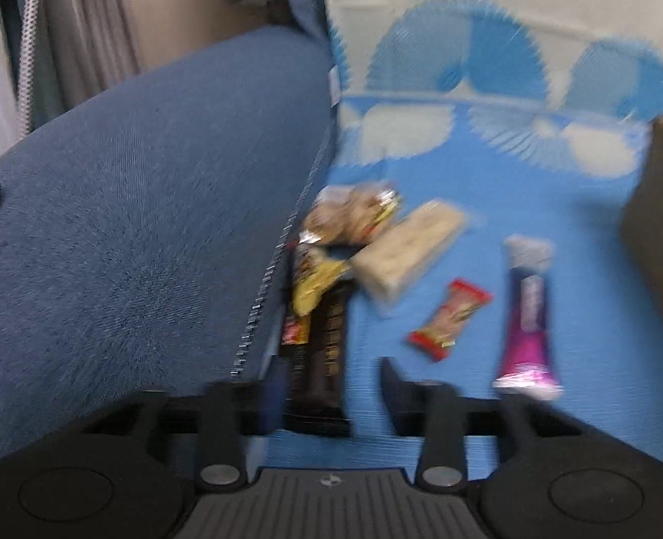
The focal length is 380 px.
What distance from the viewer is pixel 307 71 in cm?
37.4

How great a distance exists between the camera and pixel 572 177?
38.5 centimetres

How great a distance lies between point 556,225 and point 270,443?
315mm

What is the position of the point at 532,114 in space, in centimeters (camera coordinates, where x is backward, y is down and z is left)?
(-47.1, -23.3, -29.9)

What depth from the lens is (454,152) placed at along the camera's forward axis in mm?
447

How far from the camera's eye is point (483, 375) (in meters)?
0.215

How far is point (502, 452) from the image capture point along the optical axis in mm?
75

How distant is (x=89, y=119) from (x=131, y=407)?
0.542 ft

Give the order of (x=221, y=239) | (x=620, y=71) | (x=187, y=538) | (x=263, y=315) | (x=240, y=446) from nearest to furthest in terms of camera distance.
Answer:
(x=187, y=538) < (x=240, y=446) < (x=221, y=239) < (x=263, y=315) < (x=620, y=71)

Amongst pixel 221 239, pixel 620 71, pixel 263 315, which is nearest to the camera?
pixel 221 239

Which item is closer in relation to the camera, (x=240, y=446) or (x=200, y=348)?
(x=240, y=446)

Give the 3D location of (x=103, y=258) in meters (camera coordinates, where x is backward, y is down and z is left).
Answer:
(-0.117, -0.004, 0.081)

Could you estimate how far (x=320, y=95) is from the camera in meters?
0.401

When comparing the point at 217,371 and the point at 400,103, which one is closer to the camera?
the point at 217,371

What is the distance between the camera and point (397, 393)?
0.105m

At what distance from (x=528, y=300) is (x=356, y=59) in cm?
41.3

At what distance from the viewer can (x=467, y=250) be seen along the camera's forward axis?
0.305m

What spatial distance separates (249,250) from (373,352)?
10.2 centimetres

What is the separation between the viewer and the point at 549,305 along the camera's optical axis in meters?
0.245

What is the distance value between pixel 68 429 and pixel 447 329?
21.3 centimetres

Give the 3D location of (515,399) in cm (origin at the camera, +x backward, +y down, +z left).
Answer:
(-8.8, 3.4, -4.9)

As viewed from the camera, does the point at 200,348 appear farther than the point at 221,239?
No

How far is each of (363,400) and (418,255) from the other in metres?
0.113
